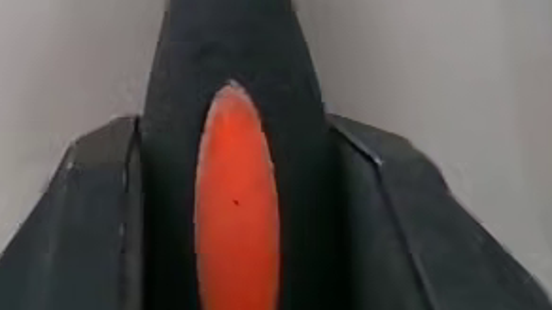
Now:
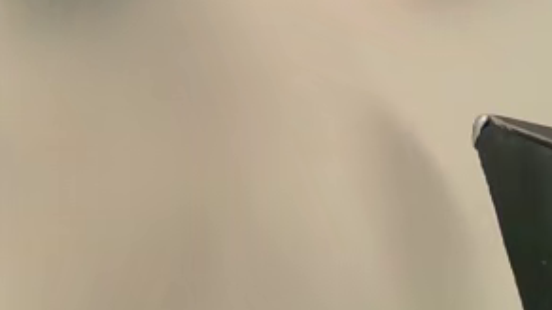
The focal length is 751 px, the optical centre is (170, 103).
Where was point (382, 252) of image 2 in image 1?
out of view
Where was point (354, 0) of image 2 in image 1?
out of view
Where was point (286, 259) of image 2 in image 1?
out of view
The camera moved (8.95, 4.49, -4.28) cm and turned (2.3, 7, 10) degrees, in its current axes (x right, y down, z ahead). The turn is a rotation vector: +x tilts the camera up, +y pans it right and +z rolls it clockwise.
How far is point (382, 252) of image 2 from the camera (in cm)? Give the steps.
In image 1: out of view, so can't triangulate
Depth ~ 12.6 cm
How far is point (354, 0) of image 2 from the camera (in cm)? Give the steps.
In image 1: out of view, so can't triangulate
Depth ~ 14.5 cm
